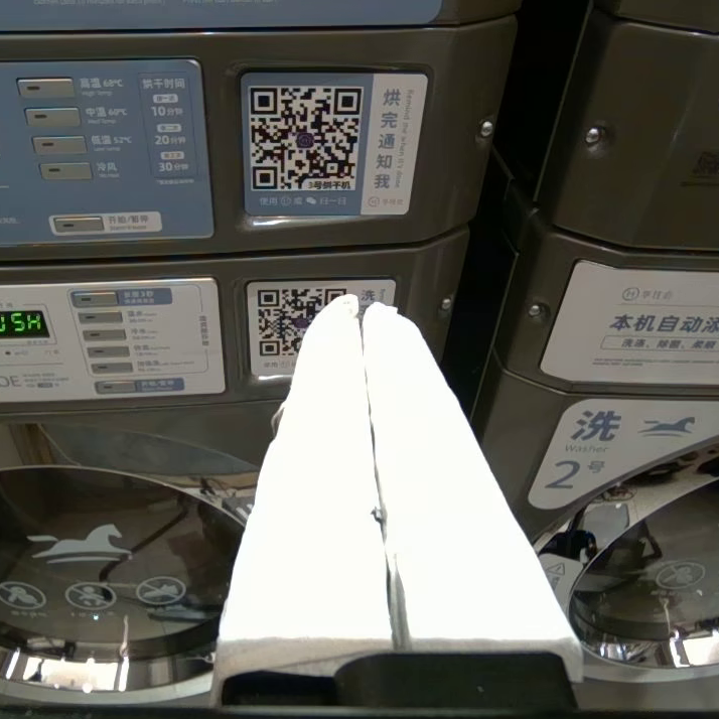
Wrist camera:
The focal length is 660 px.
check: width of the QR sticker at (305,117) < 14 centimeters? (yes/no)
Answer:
yes
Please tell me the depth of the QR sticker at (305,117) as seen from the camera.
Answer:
36.0 centimeters
